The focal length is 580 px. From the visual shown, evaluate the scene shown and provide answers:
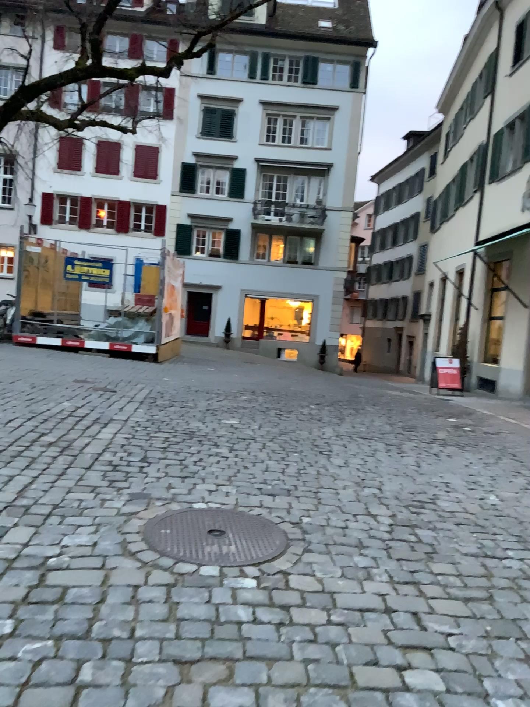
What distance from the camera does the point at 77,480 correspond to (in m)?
3.82

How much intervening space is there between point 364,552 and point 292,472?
4.87 ft

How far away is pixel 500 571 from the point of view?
9.86 ft

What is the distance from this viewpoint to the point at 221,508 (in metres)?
3.53

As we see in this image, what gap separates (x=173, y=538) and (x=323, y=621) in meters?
0.96

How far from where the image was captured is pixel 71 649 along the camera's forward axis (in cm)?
205

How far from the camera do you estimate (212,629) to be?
2.22 m

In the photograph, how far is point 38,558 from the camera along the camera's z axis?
2.71 m

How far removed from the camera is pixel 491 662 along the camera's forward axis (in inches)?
86.7

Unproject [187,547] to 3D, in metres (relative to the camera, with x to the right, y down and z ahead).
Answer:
(-0.38, 1.00, 2.91)

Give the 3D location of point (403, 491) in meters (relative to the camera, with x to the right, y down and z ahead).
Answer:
(1.01, 1.06, 4.24)

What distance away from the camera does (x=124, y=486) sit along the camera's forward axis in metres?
3.79

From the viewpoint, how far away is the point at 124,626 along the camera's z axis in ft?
7.19

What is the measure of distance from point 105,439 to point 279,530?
2185 mm

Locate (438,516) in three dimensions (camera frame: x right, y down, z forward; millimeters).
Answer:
(1127, 1099, 3766)
